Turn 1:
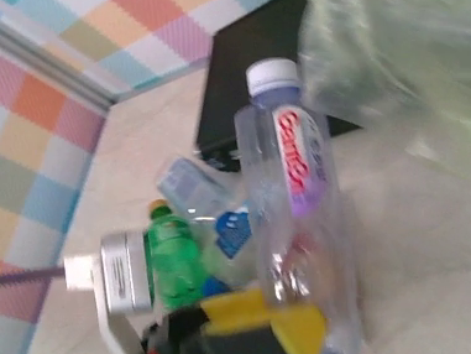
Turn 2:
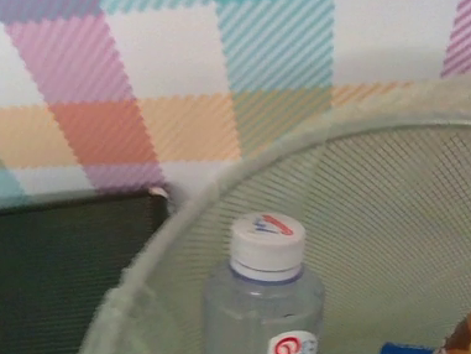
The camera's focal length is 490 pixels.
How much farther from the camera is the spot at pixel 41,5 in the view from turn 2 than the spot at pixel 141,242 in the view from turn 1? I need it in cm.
11.0 cm
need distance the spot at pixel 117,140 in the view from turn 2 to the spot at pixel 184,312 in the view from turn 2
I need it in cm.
About 30.5 cm
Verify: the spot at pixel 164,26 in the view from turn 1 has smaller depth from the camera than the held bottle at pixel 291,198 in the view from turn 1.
No
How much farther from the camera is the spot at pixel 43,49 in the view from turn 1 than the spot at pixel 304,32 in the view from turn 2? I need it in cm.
53.4 cm
